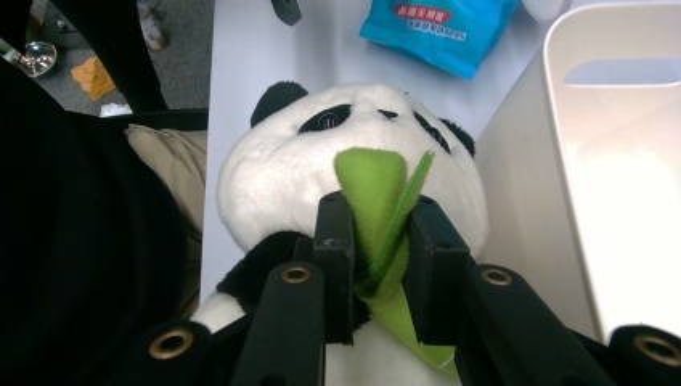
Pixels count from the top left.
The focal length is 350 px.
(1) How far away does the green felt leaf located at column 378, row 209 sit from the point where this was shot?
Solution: The depth is 9.2 cm.
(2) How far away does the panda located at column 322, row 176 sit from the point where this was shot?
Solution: The depth is 11.8 cm.
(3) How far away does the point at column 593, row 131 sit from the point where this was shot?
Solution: The depth is 28.3 cm.
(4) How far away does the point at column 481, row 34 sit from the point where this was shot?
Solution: The depth is 28.3 cm.
